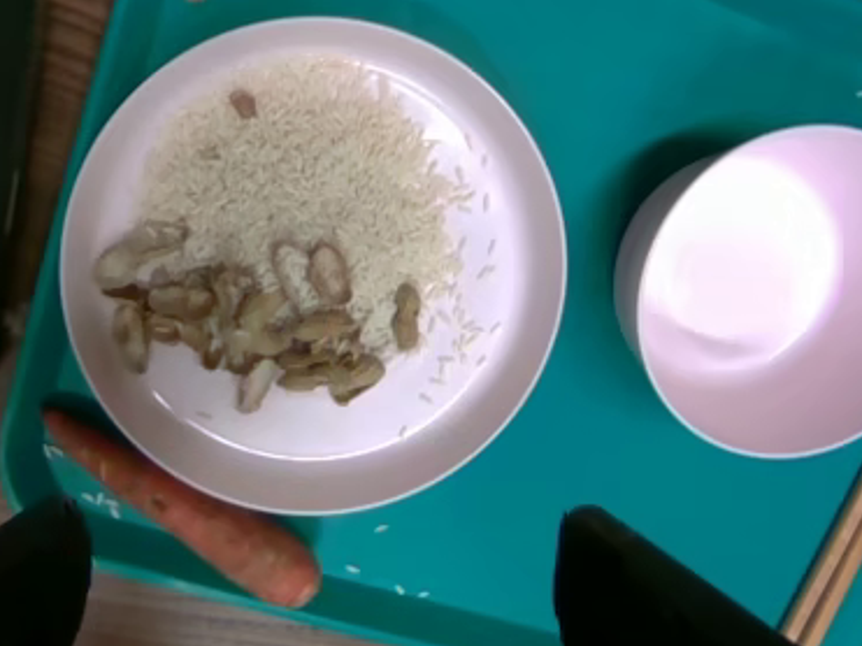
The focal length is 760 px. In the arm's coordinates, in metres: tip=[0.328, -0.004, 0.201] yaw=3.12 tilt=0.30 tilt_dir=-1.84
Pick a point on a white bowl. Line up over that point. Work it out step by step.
White bowl: at (791, 256)
Going straight down, the gripper lands at: (282, 279)
Gap right in the picture ≈ 0.205 m
Gap up in the picture ≈ 0.007 m
Picture right, in the arm's axes = (cos(yaw), sin(yaw)) = (cos(3.12), sin(3.12)) = (-1.000, 0.022)
Picture up, in the arm's axes = (-sin(yaw), cos(yaw)) = (-0.022, -1.000)
Move = gap right * picture right + gap up * picture up = 0.205 * (-1.000, 0.022) + 0.007 * (-0.022, -1.000) = (-0.205, -0.002) m
Target = tip + move = (0.328, -0.004) + (-0.205, -0.002) = (0.123, -0.006) m
Distance to move = sqrt((-0.205)^2 + (-0.002)^2) = 0.205 m
Lined up before moving (within 0.02 m)? 0.205 >= 0.02, so no
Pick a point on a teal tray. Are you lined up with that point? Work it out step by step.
Teal tray: at (661, 47)
Going straight down, the gripper lands at: (282, 279)
Gap right in the picture ≈ 0.147 m
Gap up in the picture ≈ 0.088 m
Picture right, in the arm's axes = (cos(yaw), sin(yaw)) = (cos(3.12), sin(3.12)) = (-1.000, 0.022)
Picture up, in the arm's axes = (-sin(yaw), cos(yaw)) = (-0.022, -1.000)
Move = gap right * picture right + gap up * picture up = 0.147 * (-1.000, 0.022) + 0.088 * (-0.022, -1.000) = (-0.149, -0.085) m
Target = tip + move = (0.328, -0.004) + (-0.149, -0.085) = (0.179, -0.089) m
Distance to move = sqrt((-0.149)^2 + (-0.085)^2) = 0.172 m
Lined up (within 0.02 m)? 0.172 >= 0.02, so no
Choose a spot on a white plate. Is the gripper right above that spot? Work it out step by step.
White plate: at (310, 456)
Going straight down, the gripper lands at: (282, 279)
Gap right in the picture ≈ 0.013 m
Gap up in the picture ≈ -0.078 m
Picture right, in the arm's axes = (cos(yaw), sin(yaw)) = (cos(3.12), sin(3.12)) = (-1.000, 0.022)
Picture up, in the arm's axes = (-sin(yaw), cos(yaw)) = (-0.022, -1.000)
Move = gap right * picture right + gap up * picture up = 0.013 * (-1.000, 0.022) + (-0.078) * (-0.022, -1.000) = (-0.011, 0.078) m
Target = tip + move = (0.328, -0.004) + (-0.011, 0.078) = (0.317, 0.074) m
Distance to move = sqrt((-0.011)^2 + 0.078^2) = 0.079 m
Lined up (within 0.02 m)? 0.079 >= 0.02, so no
